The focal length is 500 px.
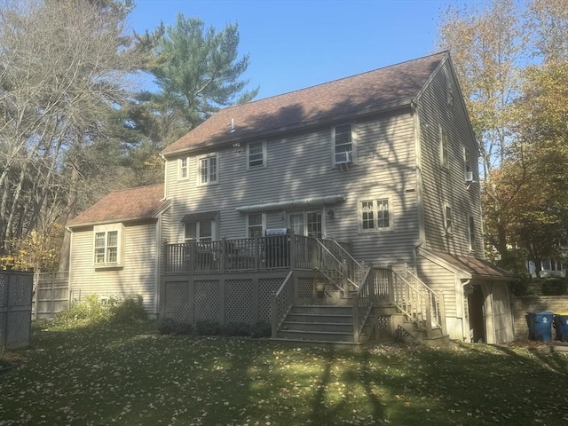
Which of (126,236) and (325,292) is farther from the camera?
(126,236)

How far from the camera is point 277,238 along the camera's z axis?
15.2 meters

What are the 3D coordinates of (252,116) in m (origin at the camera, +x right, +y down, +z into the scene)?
(-1.40, -4.29, 22.36)

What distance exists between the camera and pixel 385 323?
1298 centimetres

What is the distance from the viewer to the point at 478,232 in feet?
72.0

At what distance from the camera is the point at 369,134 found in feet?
57.3

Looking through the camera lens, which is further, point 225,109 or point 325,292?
point 225,109

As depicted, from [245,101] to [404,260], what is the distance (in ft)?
93.9

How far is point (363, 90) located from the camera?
1983cm

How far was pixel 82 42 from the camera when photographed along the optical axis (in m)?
25.6

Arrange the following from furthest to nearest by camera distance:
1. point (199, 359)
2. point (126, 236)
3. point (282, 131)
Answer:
point (126, 236) → point (282, 131) → point (199, 359)

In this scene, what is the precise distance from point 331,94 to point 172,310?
10692 millimetres

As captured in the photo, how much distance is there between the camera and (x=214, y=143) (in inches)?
808

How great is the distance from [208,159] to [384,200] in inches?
318

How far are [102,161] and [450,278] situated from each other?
24294mm

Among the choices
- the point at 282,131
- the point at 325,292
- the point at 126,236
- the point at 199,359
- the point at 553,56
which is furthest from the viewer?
the point at 553,56

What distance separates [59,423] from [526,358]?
10044 millimetres

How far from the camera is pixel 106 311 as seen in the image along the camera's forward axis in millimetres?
20203

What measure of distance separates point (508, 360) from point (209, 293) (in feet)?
29.6

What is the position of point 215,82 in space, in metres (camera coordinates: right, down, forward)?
(-5.65, -10.67, 41.19)

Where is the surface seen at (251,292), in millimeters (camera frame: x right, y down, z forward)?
(-997, 2445, 15445)

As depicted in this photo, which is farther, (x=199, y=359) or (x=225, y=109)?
(x=225, y=109)

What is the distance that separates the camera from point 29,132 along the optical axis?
25031mm
